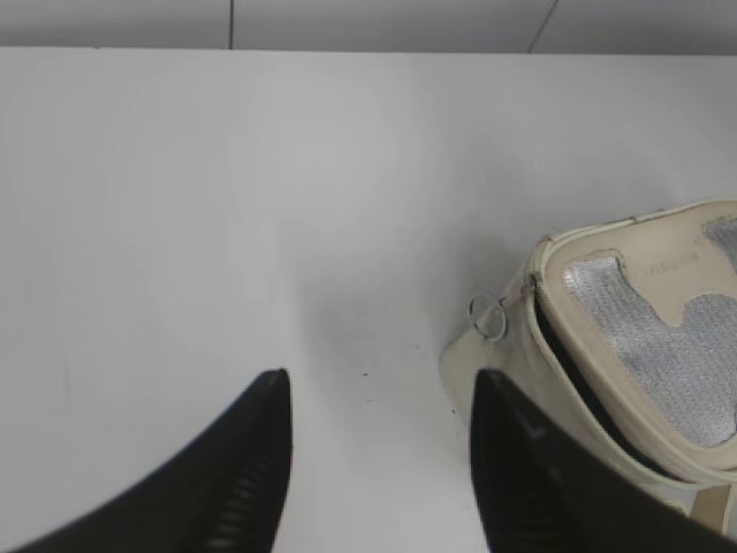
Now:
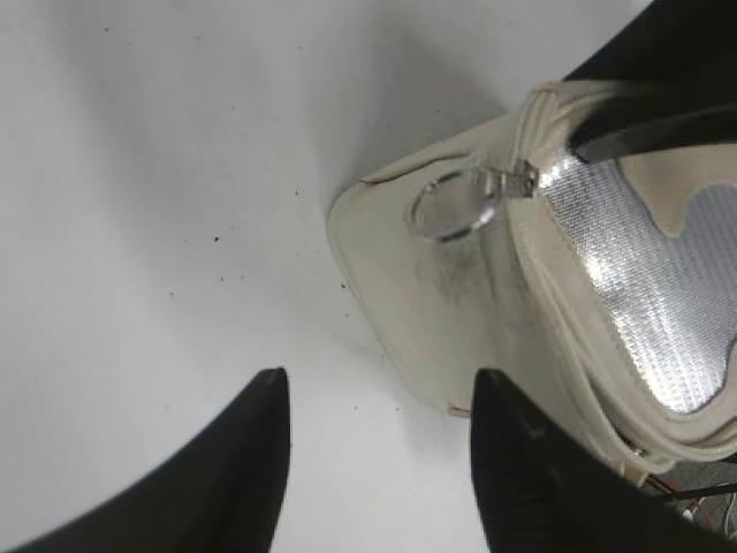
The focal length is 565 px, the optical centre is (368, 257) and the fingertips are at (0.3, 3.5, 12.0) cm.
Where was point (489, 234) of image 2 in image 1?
[518, 325]
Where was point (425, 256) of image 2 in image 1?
[491, 357]
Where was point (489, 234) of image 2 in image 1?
[518, 325]
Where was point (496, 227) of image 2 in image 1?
[522, 320]
